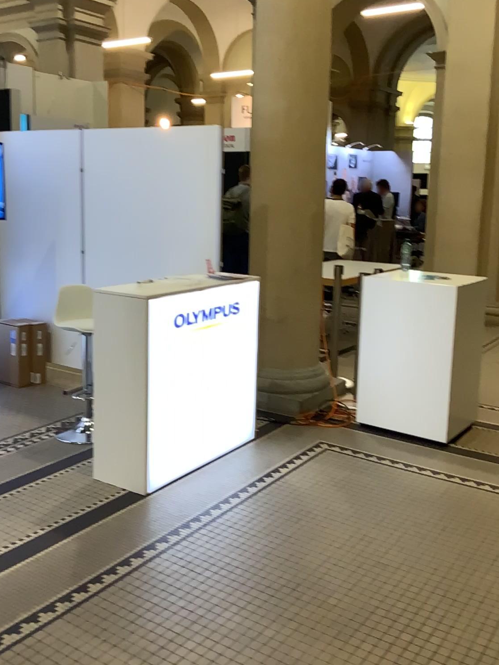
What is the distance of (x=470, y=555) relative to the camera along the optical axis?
3.11 m

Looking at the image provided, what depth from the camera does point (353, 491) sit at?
3729 millimetres

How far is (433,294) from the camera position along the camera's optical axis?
4301mm

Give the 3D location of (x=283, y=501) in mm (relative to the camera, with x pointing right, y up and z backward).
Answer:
(165, -837, -3591)

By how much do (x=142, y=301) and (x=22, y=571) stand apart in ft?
4.32

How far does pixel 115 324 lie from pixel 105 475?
81cm

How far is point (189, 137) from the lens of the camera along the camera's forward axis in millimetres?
4576

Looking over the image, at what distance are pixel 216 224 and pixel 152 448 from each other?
169 cm

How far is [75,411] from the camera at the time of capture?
15.8ft

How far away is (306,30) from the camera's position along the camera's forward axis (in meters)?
4.66

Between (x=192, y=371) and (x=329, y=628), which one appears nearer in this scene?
(x=329, y=628)

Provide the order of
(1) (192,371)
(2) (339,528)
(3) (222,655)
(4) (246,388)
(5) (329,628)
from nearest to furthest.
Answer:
(3) (222,655)
(5) (329,628)
(2) (339,528)
(1) (192,371)
(4) (246,388)

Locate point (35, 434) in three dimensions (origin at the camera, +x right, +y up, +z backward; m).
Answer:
(-1.33, -0.64, -4.46)

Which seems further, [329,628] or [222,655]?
[329,628]

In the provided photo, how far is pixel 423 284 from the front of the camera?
434 centimetres

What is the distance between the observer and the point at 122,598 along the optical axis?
2.73 m

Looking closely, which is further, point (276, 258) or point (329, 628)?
point (276, 258)

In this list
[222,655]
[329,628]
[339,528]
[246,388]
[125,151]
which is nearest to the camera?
[222,655]

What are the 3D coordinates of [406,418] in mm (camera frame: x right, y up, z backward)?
(982, -534, -4511)

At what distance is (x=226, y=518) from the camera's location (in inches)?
134

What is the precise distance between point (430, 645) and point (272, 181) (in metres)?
3.14

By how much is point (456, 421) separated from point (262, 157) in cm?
213

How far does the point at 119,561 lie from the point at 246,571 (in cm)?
52
